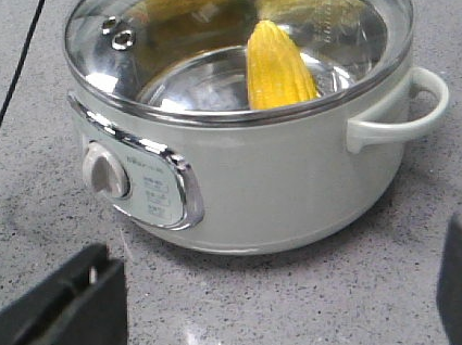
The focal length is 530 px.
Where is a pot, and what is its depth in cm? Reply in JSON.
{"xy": [251, 166], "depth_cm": 30.5}
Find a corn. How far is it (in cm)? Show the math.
Pixel: (277, 67)
Endpoints: (246, 68), (302, 57)
Apparent size = sqrt((302 - 246)**2 + (68 - 57)**2) = 57 px
True size ~ 4.4 cm
Depth = focal length * true size / apparent size = 530 * 4.4 / 57 = 40.9 cm
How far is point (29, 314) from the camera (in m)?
0.09
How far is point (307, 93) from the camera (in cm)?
37.7
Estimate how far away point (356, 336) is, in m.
0.34
